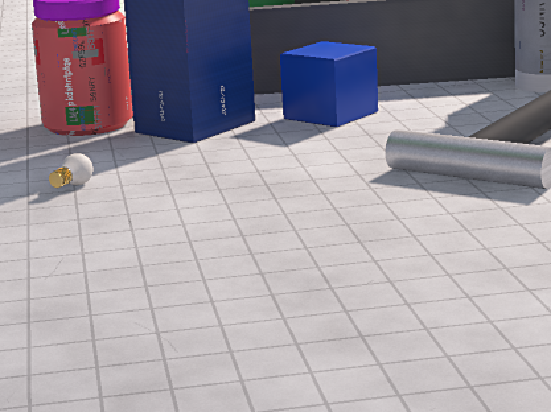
Prompt: The hammer at (x=518, y=126) is how far from the camera?
Response: The depth is 89.8 centimetres.

Prompt: Less than 100 centimetres between the lens and pixel (x=375, y=227)? Answer yes or no.
Response: Yes

Prompt: What's the distance from my viewpoint to pixel (x=143, y=366)?
Response: 60.9 centimetres or so.

Prompt: Find the distance between pixel (x=414, y=78) and the camera.
Response: I'd say 112.5 centimetres.

Prompt: What distance is the block at (x=329, y=83) from the camera at?
Response: Looks like 99.3 centimetres.

Prompt: Let me check the distance from the hammer at (x=518, y=126) to pixel (x=498, y=132).
Response: Close to 2.8 centimetres.

Prompt: Could you figure out which of pixel (x=498, y=132) and pixel (x=135, y=114) is farther away?
Response: It's pixel (x=135, y=114).

